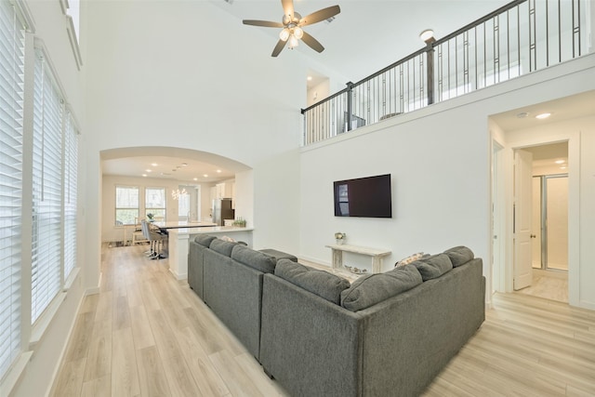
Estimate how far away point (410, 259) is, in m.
2.719
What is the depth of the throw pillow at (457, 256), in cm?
249.6
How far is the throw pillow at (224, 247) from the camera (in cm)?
294.7
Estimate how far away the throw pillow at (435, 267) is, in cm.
208.0
